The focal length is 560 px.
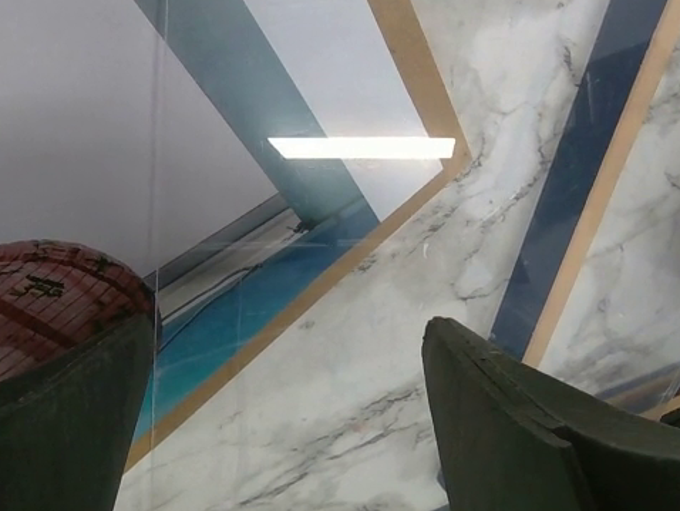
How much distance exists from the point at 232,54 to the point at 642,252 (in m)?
0.25

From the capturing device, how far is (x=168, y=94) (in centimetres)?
12.4

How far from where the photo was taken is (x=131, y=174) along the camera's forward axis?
0.13 m

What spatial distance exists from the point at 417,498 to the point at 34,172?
0.835ft

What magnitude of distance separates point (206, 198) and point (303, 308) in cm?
5.6

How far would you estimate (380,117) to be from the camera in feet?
0.52

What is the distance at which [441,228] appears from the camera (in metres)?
0.20

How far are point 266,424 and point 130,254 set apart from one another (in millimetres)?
94

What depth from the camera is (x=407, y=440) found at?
0.856 ft

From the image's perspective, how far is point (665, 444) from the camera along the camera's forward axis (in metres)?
0.07

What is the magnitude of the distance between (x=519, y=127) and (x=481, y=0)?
50 millimetres

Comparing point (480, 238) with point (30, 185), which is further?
point (480, 238)

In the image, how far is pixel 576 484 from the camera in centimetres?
6.8

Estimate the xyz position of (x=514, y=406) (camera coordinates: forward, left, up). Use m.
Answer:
(0.089, -0.027, -0.024)

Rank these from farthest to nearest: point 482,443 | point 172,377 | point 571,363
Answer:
1. point 571,363
2. point 172,377
3. point 482,443

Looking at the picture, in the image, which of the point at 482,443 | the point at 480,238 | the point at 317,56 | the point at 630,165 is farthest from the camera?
the point at 630,165

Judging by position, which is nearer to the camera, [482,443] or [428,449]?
[482,443]

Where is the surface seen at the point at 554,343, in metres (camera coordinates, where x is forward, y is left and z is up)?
(0.290, -0.110, -0.045)

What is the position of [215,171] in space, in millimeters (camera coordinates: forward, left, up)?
(139, 31, 21)

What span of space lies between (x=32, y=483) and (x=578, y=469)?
0.08 m

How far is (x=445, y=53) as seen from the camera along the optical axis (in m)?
0.17

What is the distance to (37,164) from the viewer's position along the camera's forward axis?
116 millimetres

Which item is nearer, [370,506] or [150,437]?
[150,437]
